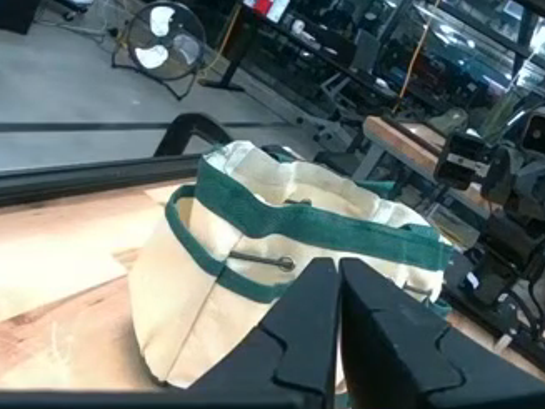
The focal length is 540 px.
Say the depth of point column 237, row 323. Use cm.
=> From where the picture was taken, point column 237, row 323 is about 32 centimetres away.
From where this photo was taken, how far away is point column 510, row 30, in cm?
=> In camera coordinates, point column 510, row 30 has a depth of 327 centimetres.
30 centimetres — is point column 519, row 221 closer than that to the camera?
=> No
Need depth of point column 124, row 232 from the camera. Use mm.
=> The distance between the lens and point column 124, row 232 is 486 millimetres.
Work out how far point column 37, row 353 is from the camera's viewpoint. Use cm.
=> Relative to the camera, point column 37, row 353 sits at a depth of 33 centimetres.
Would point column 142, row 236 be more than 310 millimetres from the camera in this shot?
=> Yes
